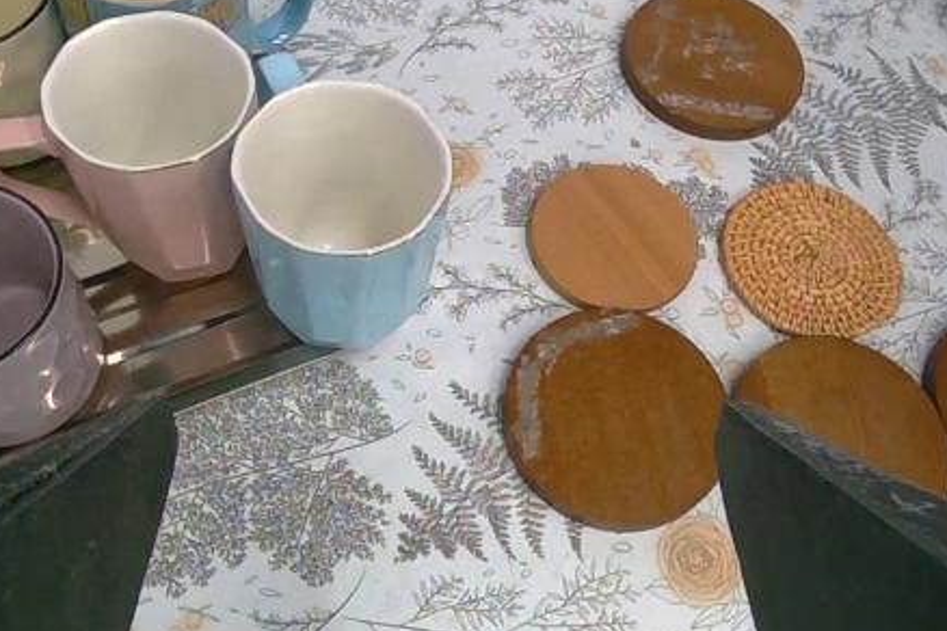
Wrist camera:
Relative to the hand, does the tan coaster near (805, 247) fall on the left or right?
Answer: Right, as far as I can tell.
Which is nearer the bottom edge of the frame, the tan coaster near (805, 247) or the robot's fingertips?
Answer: The robot's fingertips are nearer the bottom of the frame than the tan coaster near (805, 247).
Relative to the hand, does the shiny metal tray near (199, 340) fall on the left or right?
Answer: Left, as far as I can tell.
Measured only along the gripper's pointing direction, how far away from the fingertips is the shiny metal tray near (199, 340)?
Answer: It's 0.189 m.
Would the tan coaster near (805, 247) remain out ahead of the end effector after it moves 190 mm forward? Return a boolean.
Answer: True
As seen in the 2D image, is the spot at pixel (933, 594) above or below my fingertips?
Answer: In the 2D image, the spot at pixel (933, 594) is below the fingertips.
